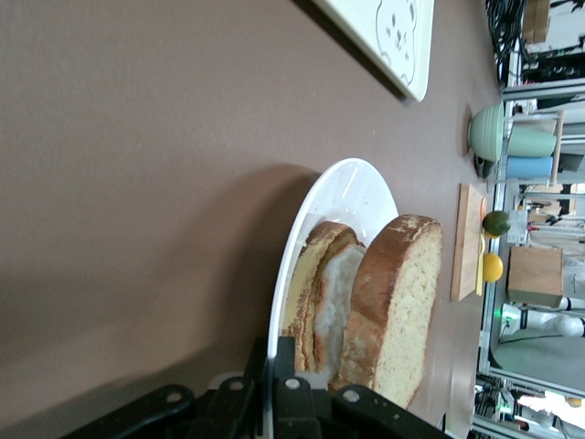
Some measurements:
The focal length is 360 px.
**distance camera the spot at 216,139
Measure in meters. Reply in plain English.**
The spot at 216,139 has a depth from the camera of 0.163m.

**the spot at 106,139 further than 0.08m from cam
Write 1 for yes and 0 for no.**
1

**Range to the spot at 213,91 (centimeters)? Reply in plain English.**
The spot at 213,91 has a depth from the camera of 15.9cm.

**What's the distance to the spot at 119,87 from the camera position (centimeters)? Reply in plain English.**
The distance from the camera to the spot at 119,87 is 12.3cm.

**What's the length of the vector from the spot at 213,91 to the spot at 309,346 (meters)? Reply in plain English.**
In the real scene, the spot at 213,91 and the spot at 309,346 are separated by 0.124m, point to point.

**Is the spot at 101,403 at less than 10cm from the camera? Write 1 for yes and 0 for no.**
0

